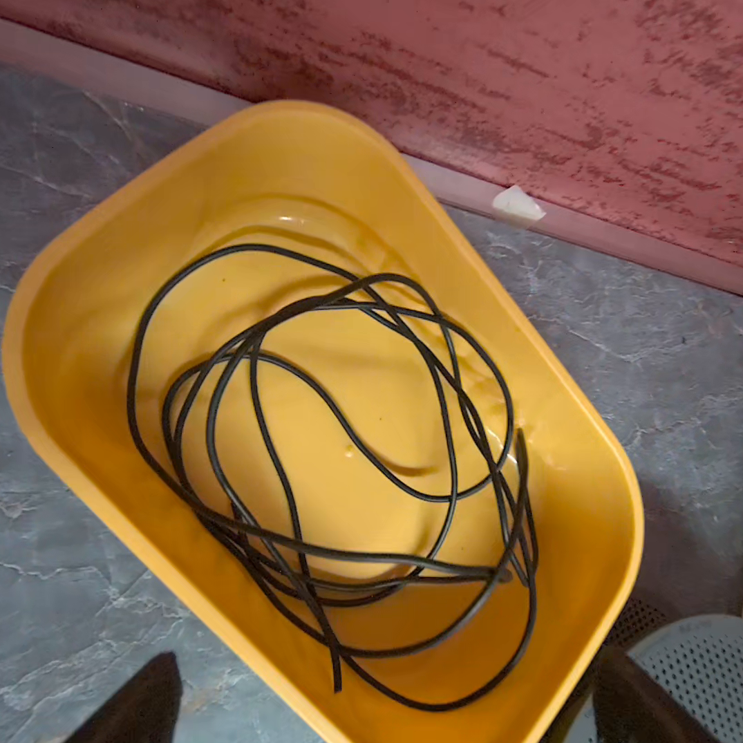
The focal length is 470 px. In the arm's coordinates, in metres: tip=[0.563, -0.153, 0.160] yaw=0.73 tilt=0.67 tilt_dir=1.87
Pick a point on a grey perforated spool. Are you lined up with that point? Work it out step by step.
Grey perforated spool: pixel (726, 669)
Where the gripper would land, going straight down: (294, 570)
Offset right in the picture ≈ 0.198 m
Offset up in the picture ≈ -0.047 m
Picture right, in the arm's axes = (cos(yaw), sin(yaw)) = (cos(0.73), sin(0.73)) = (0.745, 0.667)
Picture up, in the arm's axes = (-sin(yaw), cos(yaw)) = (-0.667, 0.745)
Move = offset right · picture right + offset up · picture up = 0.198 · (0.745, 0.667) + (-0.047) · (-0.667, 0.745) = (0.179, 0.097) m
Target = tip + move = (0.563, -0.153) + (0.179, 0.097) = (0.742, -0.056) m
Distance to move = √(0.179² + 0.097²) = 0.204 m
Lined up (within 0.02 m)? 0.204 ≥ 0.02, so no
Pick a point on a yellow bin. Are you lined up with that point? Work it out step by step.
Yellow bin: pixel (288, 177)
Where the gripper would land, going straight down: (294, 570)
Offset right in the picture ≈ -0.009 m
Offset up in the picture ≈ 0.167 m
Picture right, in the arm's axes = (cos(yaw), sin(yaw)) = (cos(0.73), sin(0.73)) = (0.745, 0.667)
Picture up, in the arm's axes = (-sin(yaw), cos(yaw)) = (-0.667, 0.745)
Move = offset right · picture right + offset up · picture up = -0.009 · (0.745, 0.667) + 0.167 · (-0.667, 0.745) = (-0.118, 0.118) m
Target = tip + move = (0.563, -0.153) + (-0.118, 0.118) = (0.445, -0.035) m
Distance to move = √((-0.118)² + 0.118²) = 0.167 m
Lined up (within 0.02 m)? 0.167 ≥ 0.02, so no
